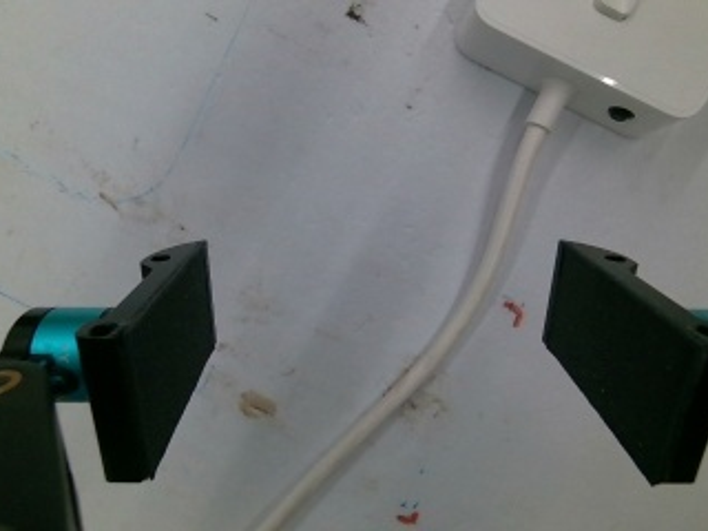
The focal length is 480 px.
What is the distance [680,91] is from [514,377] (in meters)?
0.118

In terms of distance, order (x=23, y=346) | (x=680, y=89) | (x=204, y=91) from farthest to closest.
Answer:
(x=204, y=91) > (x=680, y=89) > (x=23, y=346)

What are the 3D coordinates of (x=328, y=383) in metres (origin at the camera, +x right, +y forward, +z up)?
(-0.011, 0.199, -0.049)

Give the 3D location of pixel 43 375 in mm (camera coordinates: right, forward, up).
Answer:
(-43, 65, -15)

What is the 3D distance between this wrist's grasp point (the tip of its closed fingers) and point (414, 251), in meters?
0.085

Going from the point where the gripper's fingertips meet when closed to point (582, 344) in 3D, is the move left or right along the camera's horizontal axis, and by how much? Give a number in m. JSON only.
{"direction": "right", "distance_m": 0.041}

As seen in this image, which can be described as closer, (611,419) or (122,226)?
(611,419)

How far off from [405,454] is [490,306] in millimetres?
71

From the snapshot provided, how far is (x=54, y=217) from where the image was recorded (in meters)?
0.196

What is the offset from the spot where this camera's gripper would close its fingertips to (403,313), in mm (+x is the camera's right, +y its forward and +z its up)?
(14, 84, -12)

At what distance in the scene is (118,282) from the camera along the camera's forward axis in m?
0.197

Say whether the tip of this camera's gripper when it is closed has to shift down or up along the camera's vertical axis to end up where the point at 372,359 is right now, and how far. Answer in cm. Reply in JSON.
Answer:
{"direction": "down", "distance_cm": 3.1}

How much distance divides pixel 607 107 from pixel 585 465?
14.3cm

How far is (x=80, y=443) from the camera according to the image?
0.201m

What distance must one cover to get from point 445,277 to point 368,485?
93 mm

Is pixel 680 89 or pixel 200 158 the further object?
pixel 200 158

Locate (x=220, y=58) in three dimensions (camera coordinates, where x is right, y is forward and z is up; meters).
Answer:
(-0.054, 0.192, 0.084)

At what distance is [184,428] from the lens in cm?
20.1

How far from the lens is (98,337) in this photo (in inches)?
2.71

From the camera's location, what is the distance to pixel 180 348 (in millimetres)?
90

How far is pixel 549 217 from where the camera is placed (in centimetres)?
19.5

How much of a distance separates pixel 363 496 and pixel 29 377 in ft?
0.548

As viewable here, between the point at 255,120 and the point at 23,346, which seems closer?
the point at 23,346

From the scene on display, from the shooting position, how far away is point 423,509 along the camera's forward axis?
0.663 ft

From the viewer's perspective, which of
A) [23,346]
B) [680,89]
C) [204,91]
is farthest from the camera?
[204,91]

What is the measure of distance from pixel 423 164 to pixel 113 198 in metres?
0.128

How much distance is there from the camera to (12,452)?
52 mm
